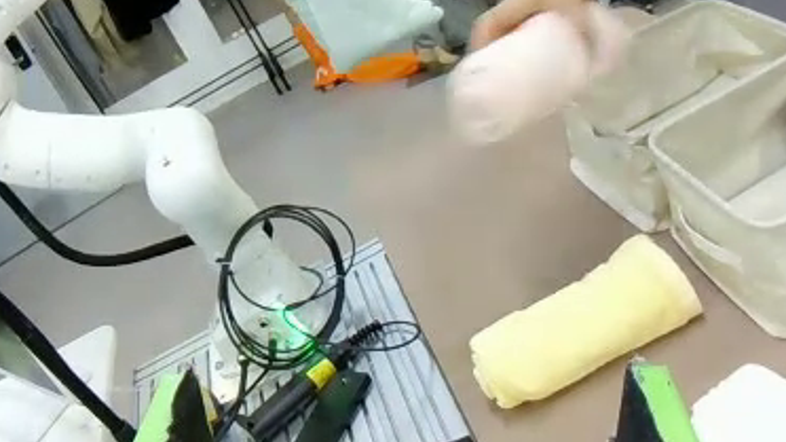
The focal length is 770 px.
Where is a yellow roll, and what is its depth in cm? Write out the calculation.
Position in the image: (634, 299)
Endpoints: (482, 389), (676, 269)
Size in the image = sqrt((676 - 482)^2 + (389 - 269)^2) = 228 px
Physical size: about 21.6 cm
Depth = focal length * physical size / size in the image = 770 * 21.6 / 228 = 72.9 cm
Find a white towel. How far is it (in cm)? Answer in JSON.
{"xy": [755, 421], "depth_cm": 51.8}
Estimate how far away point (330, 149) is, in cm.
339.7
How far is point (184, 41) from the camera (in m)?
4.202
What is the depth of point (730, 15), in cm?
96.5
